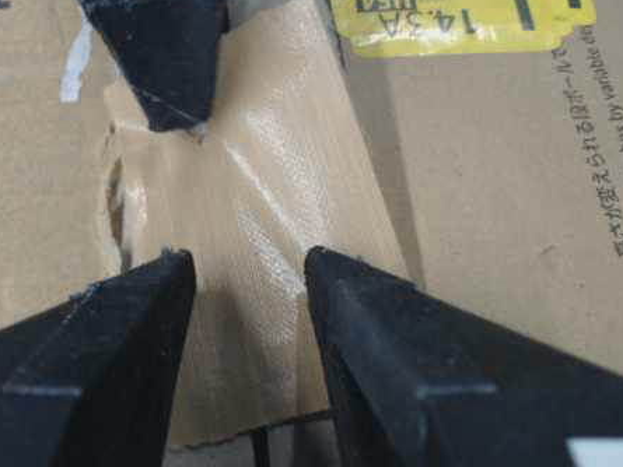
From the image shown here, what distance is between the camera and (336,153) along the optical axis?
6.90 inches

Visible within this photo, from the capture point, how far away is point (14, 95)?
19.5 centimetres

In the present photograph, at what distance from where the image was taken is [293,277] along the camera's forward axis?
17.6 cm

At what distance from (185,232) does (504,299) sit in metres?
0.063

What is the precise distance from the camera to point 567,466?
72 mm

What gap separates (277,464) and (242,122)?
2.53 inches

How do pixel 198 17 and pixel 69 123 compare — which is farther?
pixel 69 123

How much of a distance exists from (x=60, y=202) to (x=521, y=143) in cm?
9.7

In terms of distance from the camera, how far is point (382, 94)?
0.200m

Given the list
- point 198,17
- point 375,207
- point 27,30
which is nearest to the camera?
point 198,17

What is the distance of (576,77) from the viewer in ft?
0.683

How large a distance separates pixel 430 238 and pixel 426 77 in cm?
4.1

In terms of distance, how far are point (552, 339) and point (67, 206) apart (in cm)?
9.8

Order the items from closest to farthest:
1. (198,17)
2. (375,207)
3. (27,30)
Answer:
1. (198,17)
2. (375,207)
3. (27,30)

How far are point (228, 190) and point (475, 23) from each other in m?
0.079

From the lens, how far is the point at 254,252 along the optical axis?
7.03 inches

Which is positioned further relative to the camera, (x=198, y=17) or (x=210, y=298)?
(x=210, y=298)

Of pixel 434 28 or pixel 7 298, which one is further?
pixel 434 28

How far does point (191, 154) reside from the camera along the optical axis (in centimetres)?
17.7

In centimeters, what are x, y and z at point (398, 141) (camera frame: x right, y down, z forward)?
(1.8, -1.9, 19.4)

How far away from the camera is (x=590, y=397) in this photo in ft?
0.268

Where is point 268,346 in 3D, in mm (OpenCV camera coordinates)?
(-8, 22, 175)

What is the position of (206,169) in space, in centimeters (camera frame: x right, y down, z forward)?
(-2.0, -1.2, 17.5)
